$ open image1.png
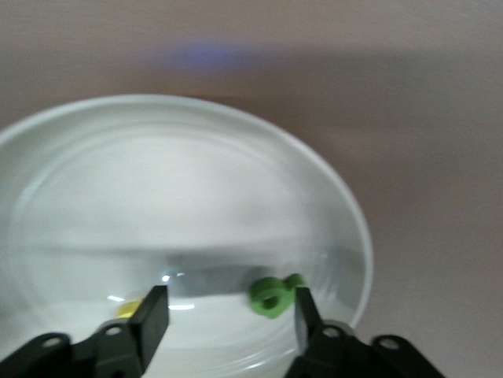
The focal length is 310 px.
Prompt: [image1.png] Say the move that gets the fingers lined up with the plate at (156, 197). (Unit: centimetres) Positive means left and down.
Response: 3.6, -5.8

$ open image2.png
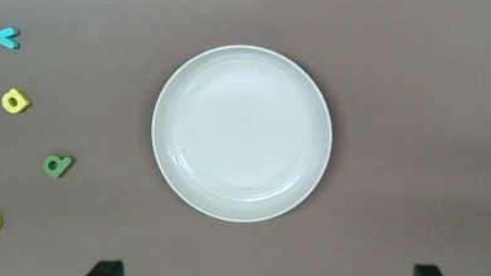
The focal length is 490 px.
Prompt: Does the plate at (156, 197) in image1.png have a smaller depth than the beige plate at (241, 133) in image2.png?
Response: Yes

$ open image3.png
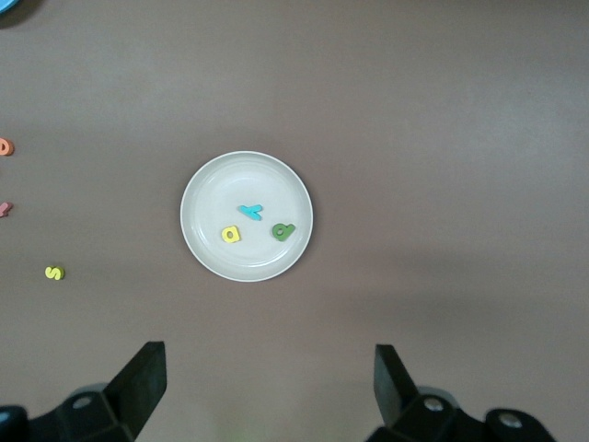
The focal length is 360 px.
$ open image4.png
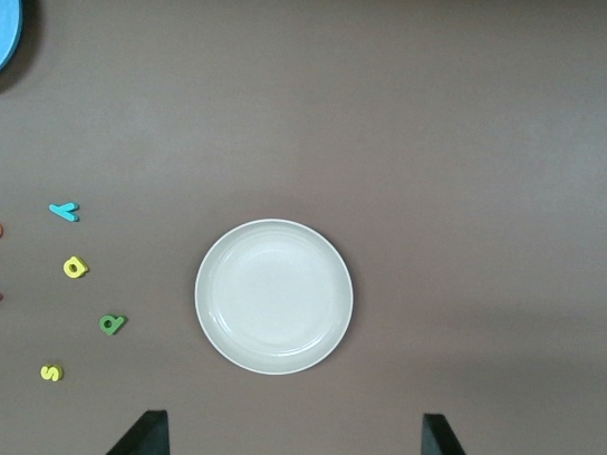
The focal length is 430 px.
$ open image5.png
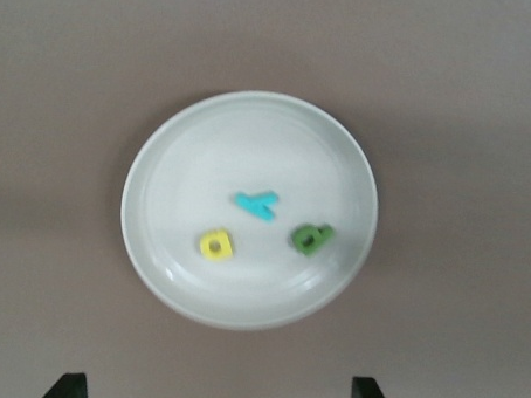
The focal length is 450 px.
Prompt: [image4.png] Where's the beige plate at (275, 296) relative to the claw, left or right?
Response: left

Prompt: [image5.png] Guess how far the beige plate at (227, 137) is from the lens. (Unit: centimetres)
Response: 34.3

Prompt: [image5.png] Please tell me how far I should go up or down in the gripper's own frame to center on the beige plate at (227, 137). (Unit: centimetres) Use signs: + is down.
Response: -10.2

